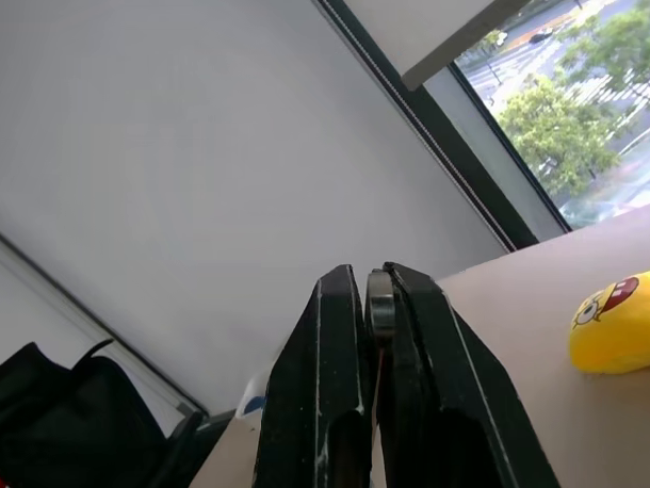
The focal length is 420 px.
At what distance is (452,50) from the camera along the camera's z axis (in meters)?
0.68

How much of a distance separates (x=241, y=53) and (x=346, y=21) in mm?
230

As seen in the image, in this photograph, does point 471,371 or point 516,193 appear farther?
point 516,193

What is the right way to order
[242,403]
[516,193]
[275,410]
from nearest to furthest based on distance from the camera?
[275,410], [242,403], [516,193]

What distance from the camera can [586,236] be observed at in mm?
491

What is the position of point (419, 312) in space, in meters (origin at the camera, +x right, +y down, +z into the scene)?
(0.016, 0.012, 0.073)

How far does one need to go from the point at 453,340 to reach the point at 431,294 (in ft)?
0.04

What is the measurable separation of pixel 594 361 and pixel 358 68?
66.9cm

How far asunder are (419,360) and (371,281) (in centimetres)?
2.1

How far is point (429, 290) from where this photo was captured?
3.12 inches

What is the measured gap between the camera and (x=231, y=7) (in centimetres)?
80.7

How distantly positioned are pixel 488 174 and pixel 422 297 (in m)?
0.79

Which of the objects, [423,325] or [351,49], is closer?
[423,325]

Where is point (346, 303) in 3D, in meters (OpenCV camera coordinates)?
(0.004, 0.011, 0.076)

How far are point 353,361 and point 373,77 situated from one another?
0.80 m

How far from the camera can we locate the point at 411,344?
0.07m

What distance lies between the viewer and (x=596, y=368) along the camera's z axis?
32.2 cm

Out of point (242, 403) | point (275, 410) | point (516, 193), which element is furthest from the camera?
point (516, 193)

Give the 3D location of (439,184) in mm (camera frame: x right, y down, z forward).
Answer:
(240, -124, 881)

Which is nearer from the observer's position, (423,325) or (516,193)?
(423,325)

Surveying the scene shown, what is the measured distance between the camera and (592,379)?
1.130 feet

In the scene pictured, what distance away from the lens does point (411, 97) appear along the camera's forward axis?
77.2 cm

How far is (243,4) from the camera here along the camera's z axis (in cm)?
80.3
